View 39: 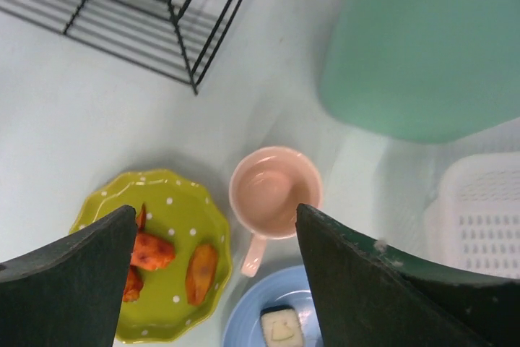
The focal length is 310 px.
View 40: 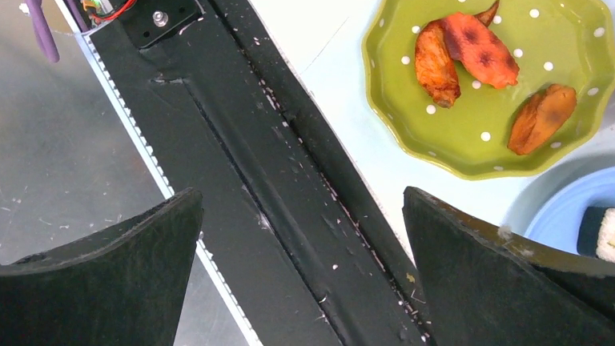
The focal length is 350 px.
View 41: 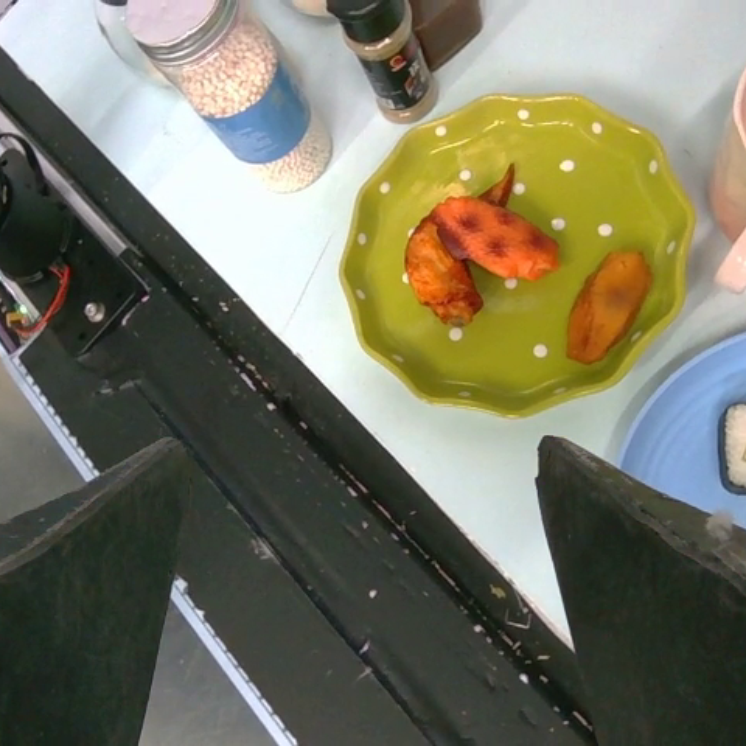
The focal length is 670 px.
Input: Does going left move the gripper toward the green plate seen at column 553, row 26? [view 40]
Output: no
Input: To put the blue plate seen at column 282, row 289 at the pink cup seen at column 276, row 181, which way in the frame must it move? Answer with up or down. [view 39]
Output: up
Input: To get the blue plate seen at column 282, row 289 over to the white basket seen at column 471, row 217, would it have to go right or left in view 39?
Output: right
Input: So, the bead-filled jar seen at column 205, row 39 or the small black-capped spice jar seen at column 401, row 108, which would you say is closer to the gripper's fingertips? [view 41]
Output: the bead-filled jar
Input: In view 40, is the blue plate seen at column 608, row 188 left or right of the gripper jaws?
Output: right
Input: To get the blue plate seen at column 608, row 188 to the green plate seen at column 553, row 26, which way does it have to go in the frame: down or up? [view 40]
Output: up
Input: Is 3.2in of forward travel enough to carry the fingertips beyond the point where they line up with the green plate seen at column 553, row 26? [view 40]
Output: no
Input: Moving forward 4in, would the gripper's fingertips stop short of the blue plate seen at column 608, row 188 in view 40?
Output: no
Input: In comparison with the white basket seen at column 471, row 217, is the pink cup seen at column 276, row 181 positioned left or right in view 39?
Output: left
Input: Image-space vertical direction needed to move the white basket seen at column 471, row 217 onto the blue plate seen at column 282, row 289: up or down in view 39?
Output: down
